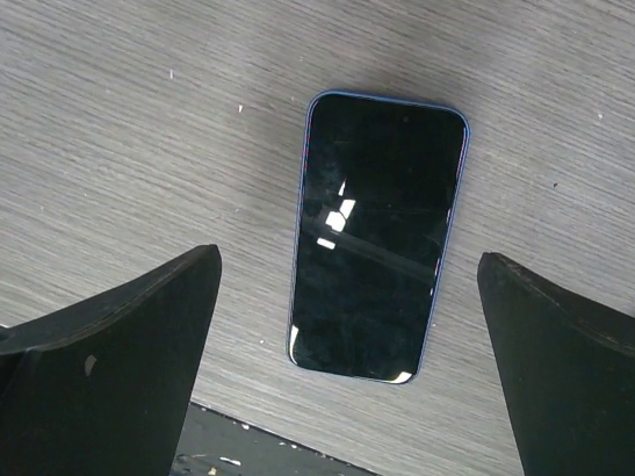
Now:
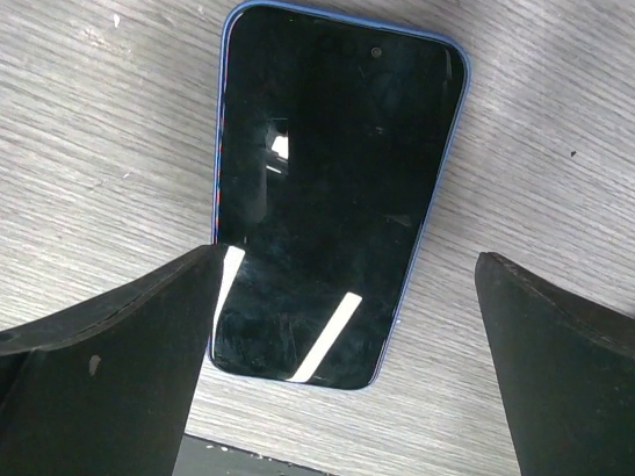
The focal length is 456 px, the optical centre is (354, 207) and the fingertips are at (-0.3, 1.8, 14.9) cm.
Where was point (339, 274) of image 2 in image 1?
[386, 281]
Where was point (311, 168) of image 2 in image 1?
[364, 200]
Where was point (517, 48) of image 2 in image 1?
[503, 112]
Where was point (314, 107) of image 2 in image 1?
[365, 157]
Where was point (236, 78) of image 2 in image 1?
[315, 140]
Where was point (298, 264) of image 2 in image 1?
[355, 272]
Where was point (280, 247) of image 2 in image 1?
[342, 259]
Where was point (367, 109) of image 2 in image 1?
[401, 157]
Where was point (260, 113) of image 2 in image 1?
[329, 162]
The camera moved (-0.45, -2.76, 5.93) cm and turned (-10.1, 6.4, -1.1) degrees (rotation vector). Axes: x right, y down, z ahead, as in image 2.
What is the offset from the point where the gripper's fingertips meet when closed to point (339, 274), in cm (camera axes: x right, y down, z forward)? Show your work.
Same point in image 1: (386, 281)
Lens distortion: small
Corrected for the turn = (386, 281) rotated by (10.1, -6.4, 1.1) degrees = (334, 200)
Disparity in y = 200 - 274 = -74 px
Pixels from centre = 200 - 207 = -7 px
Depth = (focal length * move down - pixels from centre * move ahead) / disparity = (456 * (-2.76) - (-7) * 5.93) / (-74) = (-1258.56 - (-41.51)) / (-74) = -1217.05 / (-74) = 16.4 cm
Right of the camera = (x - centre x) * depth / focal length = (339 - 354) * 16.4 / 456 = -0.5 cm
Down from the camera = (y - centre y) * depth / focal length = (274 - 207) * 16.4 / 456 = 2.4 cm
From the fingertips = (right, down, depth) - fingertips = (-0.5, 2.4, 16.4) - (-0.3, 1.8, 14.9) = (-0.2, 0.6, 1.5) cm
If I closed now, would that point be between the fingertips? maybe
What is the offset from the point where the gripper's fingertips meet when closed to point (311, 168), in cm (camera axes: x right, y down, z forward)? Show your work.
Same point in image 1: (364, 200)
Lens distortion: small
Corrected for the turn = (364, 200) rotated by (10.1, -6.4, 1.1) degrees = (313, 118)
Disparity in y = 118 - 168 = -50 px
Pixels from centre = 118 - 207 = -89 px
Depth = (focal length * move down - pixels from centre * move ahead) / disparity = (456 * (-2.76) - (-89) * 5.93) / (-50) = (-1258.56 - (-527.77)) / (-50) = -730.79 / (-50) = 14.6 cm
Right of the camera = (x - centre x) * depth / focal length = (311 - 354) * 14.6 / 456 = -1.4 cm
Down from the camera = (y - centre y) * depth / focal length = (168 - 207) * 14.6 / 456 = -1.2 cm
From the fingertips = (right, down, depth) - fingertips = (-1.4, -1.2, 14.6) - (-0.3, 1.8, 14.9) = (-1.1, -3.0, -0.3) cm
If I closed now, would that point be between the fingertips? no
